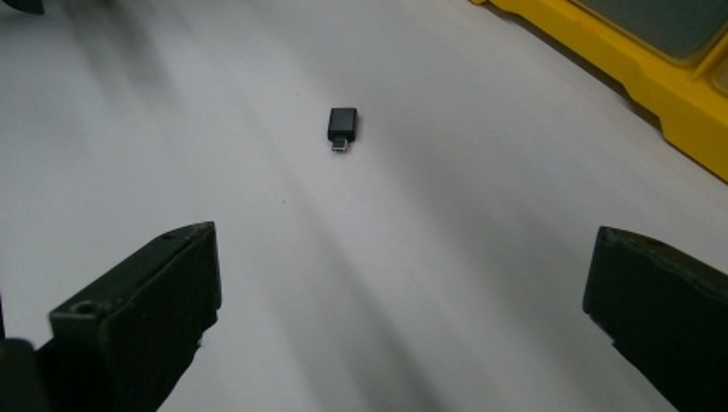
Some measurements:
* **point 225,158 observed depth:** 20.3 cm.
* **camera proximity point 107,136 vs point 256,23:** Point 107,136.
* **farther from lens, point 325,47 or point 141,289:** Point 325,47.
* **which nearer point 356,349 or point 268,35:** Point 356,349.
